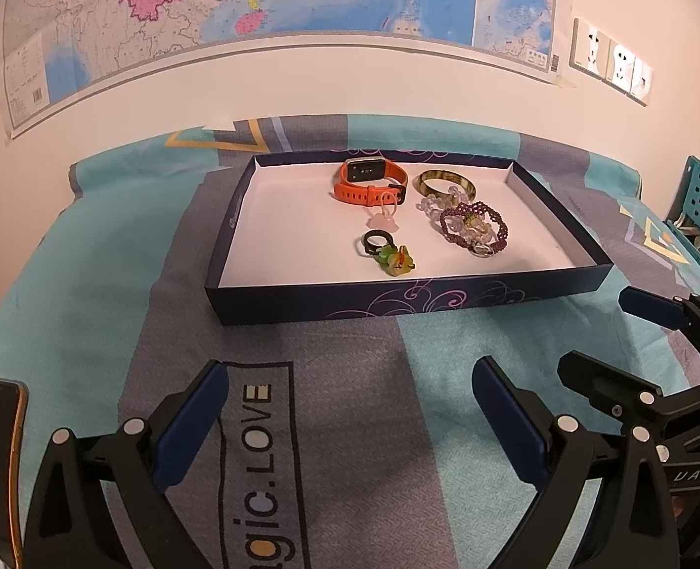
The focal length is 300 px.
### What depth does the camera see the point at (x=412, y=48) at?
about 28.5 cm

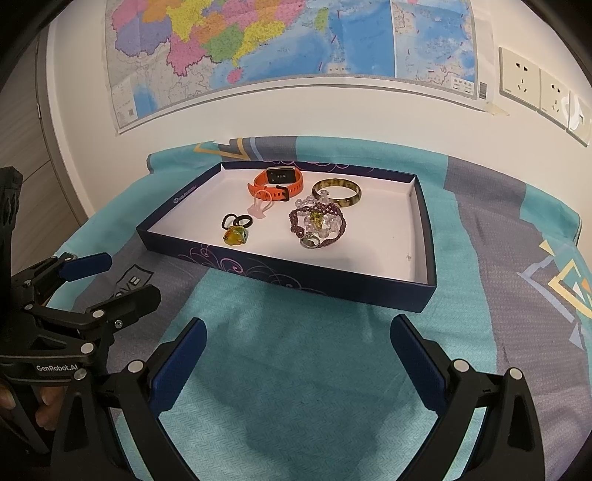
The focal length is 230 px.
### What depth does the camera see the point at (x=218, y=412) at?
about 11.0 cm

